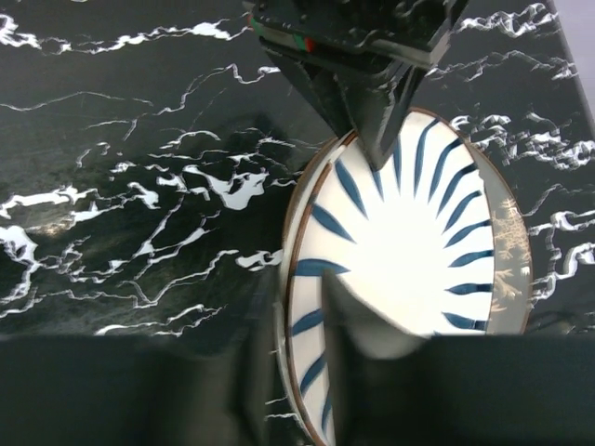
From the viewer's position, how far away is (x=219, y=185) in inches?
10.20

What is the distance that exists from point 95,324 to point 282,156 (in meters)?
0.169

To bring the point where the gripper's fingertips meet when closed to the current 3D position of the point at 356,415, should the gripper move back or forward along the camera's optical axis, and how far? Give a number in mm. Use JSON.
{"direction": "back", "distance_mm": 60}

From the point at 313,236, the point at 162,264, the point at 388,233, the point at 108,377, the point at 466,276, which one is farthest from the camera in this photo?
the point at 466,276

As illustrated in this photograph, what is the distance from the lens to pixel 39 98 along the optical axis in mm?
230

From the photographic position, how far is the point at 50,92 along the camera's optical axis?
232mm

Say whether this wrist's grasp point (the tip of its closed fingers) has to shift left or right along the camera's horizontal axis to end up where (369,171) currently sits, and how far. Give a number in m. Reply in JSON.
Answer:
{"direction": "right", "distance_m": 0.038}

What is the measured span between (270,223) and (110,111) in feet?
0.432

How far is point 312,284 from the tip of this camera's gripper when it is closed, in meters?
0.027

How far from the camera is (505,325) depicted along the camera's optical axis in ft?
0.928

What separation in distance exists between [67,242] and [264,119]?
6.22 inches

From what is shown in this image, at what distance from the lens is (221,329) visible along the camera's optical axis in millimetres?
83

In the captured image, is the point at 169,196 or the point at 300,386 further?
the point at 169,196

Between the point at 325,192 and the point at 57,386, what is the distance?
0.480 ft

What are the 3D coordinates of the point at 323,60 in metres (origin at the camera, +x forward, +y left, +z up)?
(0.124, -0.007, 0.057)

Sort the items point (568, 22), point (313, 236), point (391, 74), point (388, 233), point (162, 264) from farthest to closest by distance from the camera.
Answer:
point (568, 22), point (162, 264), point (388, 233), point (313, 236), point (391, 74)

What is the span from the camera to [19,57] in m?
0.230

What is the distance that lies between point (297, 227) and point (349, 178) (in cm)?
4.2

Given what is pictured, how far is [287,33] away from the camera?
12.3cm

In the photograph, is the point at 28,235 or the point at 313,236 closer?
the point at 313,236

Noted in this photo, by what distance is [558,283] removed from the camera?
352 millimetres

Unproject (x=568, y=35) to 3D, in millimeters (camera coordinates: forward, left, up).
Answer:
(411, -305, 218)

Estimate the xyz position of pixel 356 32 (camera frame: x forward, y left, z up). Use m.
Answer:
(0.107, -0.016, 0.058)

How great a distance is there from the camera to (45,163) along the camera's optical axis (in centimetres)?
22.5

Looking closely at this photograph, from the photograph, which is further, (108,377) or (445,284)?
(445,284)

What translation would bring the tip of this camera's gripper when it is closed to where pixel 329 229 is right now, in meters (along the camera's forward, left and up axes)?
(0.028, -0.016, 0.018)

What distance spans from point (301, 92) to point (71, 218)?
6.56 inches
